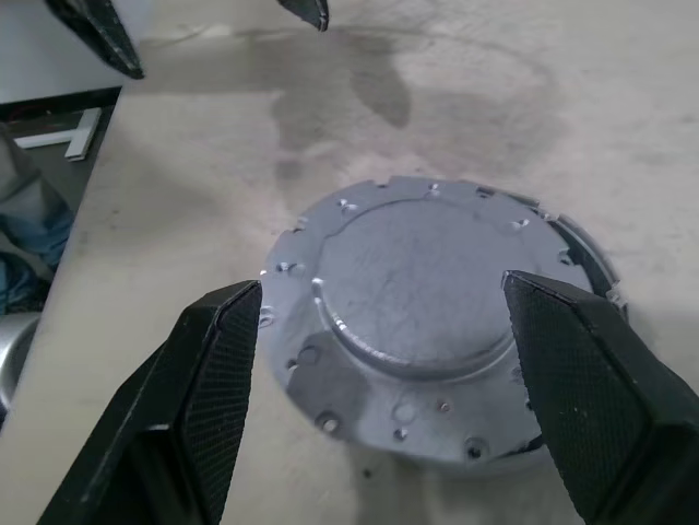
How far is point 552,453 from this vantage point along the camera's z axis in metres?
0.08

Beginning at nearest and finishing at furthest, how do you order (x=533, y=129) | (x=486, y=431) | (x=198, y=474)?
1. (x=198, y=474)
2. (x=486, y=431)
3. (x=533, y=129)

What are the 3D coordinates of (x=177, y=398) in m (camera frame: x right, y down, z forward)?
(-0.023, 0.019, 0.060)

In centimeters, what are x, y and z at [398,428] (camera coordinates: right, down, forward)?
(1.3, 3.9, 10.0)

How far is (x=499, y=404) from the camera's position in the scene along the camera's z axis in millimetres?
98

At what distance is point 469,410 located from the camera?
0.10 m

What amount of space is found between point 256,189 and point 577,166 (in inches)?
5.39

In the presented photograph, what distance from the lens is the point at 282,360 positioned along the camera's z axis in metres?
0.11

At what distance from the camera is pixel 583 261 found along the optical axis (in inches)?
5.02

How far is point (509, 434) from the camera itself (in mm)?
94

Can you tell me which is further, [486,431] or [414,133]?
[414,133]

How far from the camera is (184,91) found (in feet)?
0.80

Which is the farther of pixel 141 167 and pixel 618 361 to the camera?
pixel 141 167

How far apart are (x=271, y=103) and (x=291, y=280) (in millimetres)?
141

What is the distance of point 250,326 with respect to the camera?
96 mm

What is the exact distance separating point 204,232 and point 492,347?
0.12m

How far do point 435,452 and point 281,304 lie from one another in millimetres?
55

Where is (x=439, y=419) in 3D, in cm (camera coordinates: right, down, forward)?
(2.2, 3.6, 9.9)

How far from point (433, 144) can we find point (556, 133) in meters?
0.05

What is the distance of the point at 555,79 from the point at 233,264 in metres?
0.18

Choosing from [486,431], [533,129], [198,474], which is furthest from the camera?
[533,129]

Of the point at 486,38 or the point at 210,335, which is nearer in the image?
the point at 210,335

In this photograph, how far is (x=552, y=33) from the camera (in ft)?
0.80
